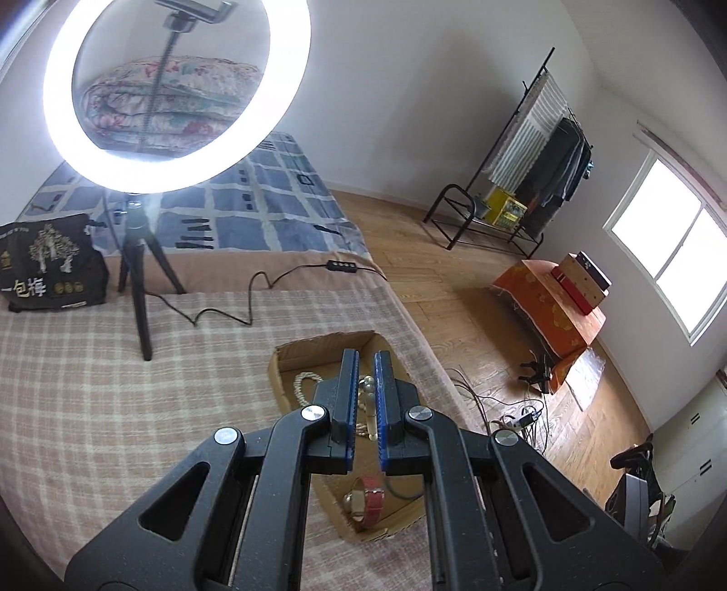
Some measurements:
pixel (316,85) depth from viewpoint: 118 centimetres.
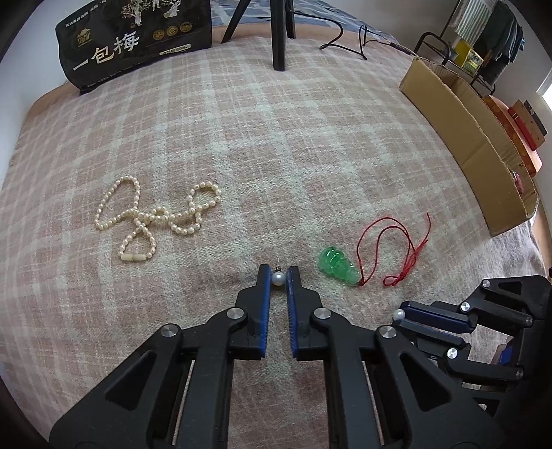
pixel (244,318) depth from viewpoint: 7 centimetres.
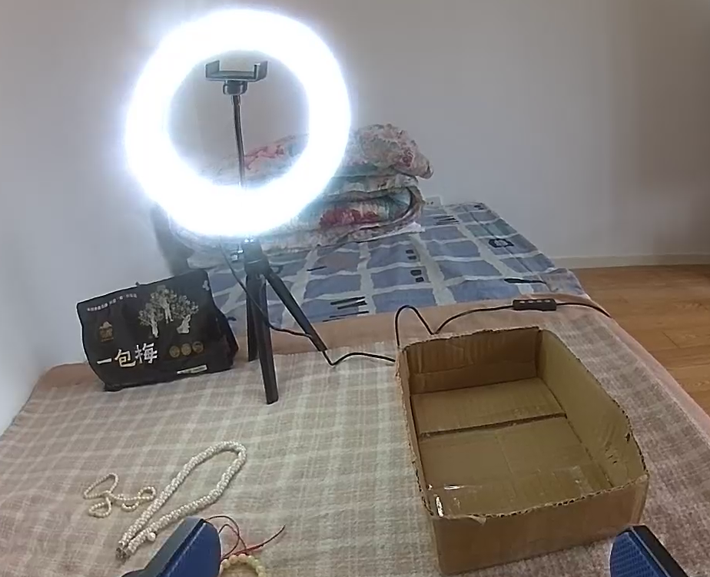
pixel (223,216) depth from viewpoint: 56 centimetres.
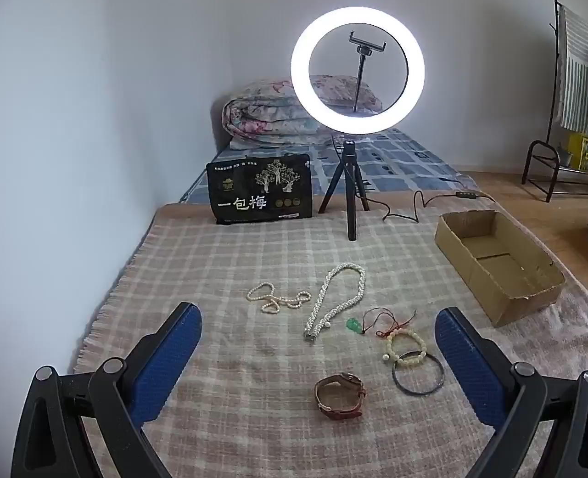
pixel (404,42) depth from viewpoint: 40 centimetres.
